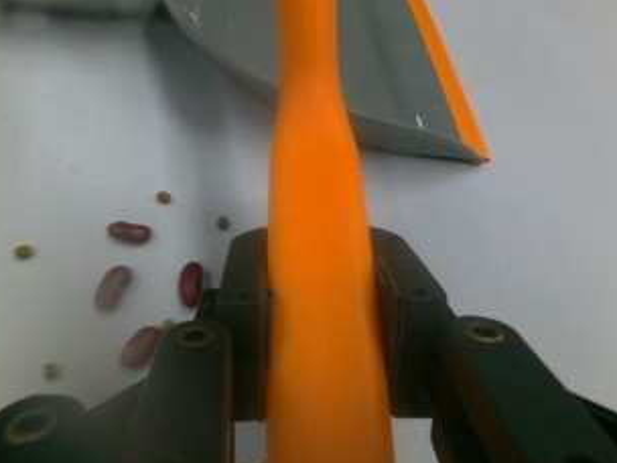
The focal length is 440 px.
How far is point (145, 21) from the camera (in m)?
0.218
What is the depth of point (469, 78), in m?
0.231
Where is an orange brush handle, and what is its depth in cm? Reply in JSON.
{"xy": [327, 405], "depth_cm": 7.3}
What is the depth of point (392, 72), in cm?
21.9
